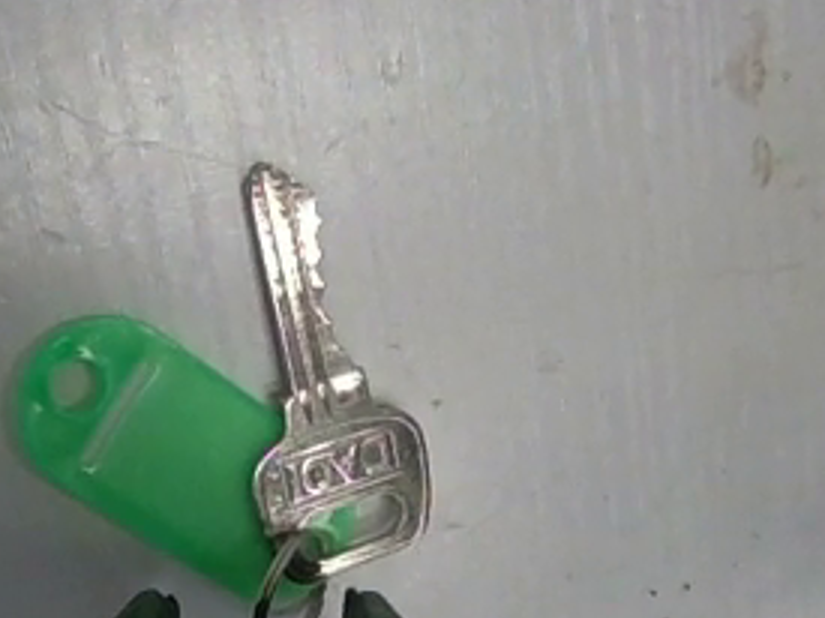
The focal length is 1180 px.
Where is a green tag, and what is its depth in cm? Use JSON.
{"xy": [133, 427], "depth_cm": 14.2}
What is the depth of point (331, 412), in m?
0.152
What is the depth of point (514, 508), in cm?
16.6
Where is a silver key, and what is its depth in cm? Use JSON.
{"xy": [355, 457], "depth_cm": 15.4}
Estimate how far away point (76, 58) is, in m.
0.131
